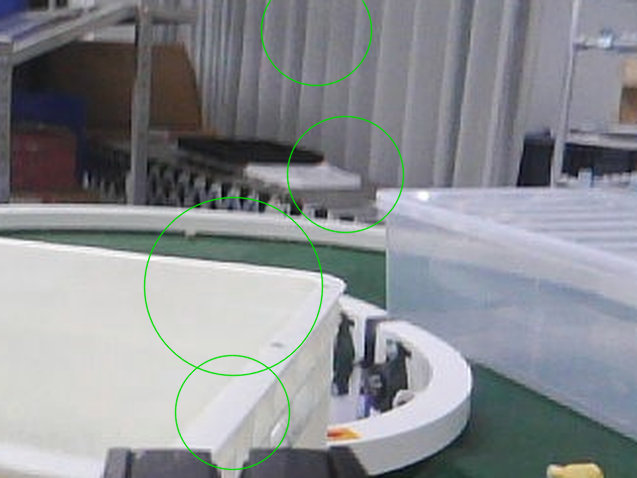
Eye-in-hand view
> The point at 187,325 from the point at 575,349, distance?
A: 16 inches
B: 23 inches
B
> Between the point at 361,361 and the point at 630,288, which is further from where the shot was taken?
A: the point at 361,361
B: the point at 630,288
A
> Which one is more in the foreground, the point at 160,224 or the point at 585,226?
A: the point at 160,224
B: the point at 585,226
B
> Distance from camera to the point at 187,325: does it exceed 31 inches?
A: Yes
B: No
B
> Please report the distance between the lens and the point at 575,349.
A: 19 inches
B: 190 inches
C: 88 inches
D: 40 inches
D
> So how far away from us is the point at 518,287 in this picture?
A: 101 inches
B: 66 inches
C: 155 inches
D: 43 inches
D
